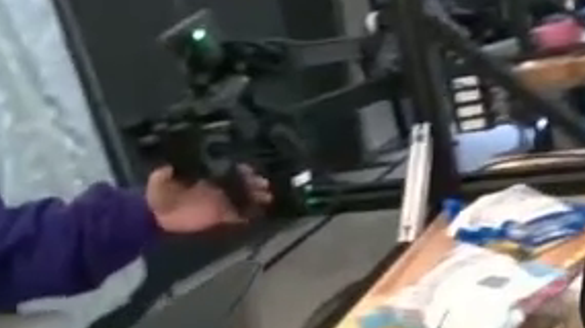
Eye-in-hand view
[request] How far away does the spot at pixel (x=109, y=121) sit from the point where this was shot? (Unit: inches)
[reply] Around 118.0 inches.
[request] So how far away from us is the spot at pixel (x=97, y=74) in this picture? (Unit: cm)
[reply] Around 298.0 centimeters.
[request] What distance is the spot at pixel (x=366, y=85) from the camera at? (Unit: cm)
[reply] Around 102.8 centimeters.
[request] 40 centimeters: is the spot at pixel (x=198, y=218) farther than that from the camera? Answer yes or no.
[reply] Yes.
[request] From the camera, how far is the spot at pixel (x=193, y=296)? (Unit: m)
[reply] Around 0.091 meters.
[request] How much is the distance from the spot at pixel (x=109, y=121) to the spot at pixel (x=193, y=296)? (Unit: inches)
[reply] Around 118.5 inches.
